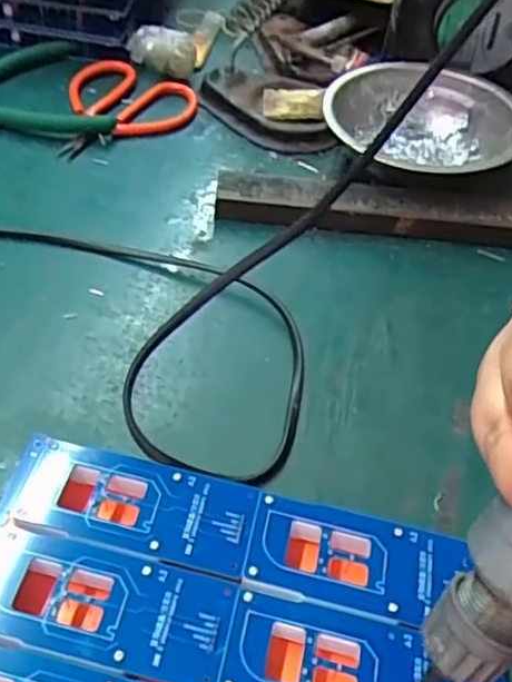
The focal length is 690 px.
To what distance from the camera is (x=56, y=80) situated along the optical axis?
1.694ft

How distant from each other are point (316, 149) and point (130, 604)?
0.34 m

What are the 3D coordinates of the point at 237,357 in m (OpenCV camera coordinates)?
(-0.009, 0.008, 0.345)

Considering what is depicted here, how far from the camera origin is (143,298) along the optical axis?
36.7 centimetres

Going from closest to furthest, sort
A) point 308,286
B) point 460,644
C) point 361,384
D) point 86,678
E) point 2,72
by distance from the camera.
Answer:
1. point 460,644
2. point 86,678
3. point 361,384
4. point 308,286
5. point 2,72

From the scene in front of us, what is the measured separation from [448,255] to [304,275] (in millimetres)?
97

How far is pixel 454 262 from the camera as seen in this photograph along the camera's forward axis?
421mm

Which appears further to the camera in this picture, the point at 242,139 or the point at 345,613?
the point at 242,139

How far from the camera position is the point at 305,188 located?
425mm

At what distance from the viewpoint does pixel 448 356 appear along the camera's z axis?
366mm

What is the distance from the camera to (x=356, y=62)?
0.51 metres

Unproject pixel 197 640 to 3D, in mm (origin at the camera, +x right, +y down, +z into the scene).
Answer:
(-20, 101, 231)

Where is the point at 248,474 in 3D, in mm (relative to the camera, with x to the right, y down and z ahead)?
(-3, 58, 302)

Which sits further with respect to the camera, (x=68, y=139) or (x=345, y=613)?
(x=68, y=139)

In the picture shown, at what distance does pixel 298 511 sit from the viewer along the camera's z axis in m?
0.27

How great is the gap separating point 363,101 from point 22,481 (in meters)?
0.36

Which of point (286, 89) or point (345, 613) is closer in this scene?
point (345, 613)

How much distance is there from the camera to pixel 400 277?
407mm

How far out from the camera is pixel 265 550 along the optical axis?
256 millimetres

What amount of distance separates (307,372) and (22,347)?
0.459ft

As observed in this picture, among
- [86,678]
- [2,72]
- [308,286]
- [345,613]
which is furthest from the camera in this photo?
[2,72]

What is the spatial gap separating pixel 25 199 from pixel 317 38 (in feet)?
0.93

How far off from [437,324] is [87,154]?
0.25 meters
